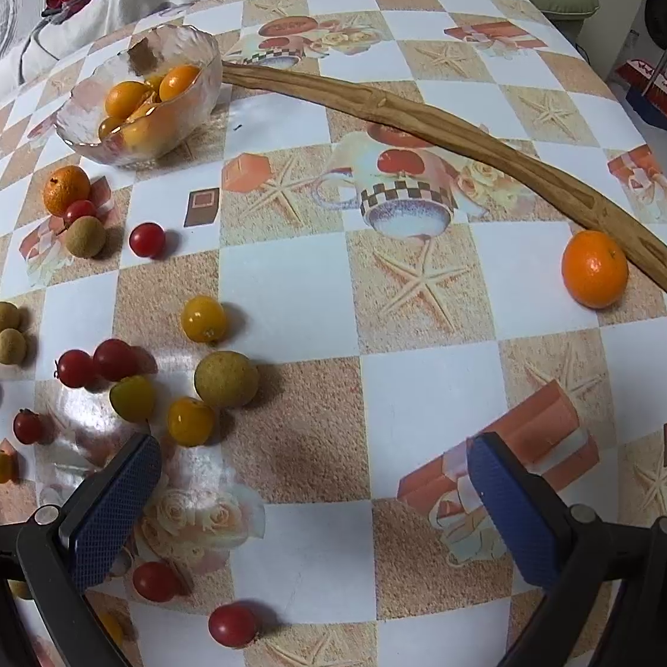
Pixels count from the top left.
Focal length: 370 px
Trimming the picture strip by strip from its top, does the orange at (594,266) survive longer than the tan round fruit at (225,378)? No.
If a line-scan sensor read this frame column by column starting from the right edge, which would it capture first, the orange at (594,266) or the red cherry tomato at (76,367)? The orange.
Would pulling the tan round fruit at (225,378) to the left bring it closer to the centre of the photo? No.
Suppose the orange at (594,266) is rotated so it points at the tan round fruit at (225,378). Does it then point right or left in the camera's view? Left.
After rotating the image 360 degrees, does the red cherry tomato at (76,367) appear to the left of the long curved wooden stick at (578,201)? Yes.
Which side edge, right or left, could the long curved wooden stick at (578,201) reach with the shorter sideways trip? Right.
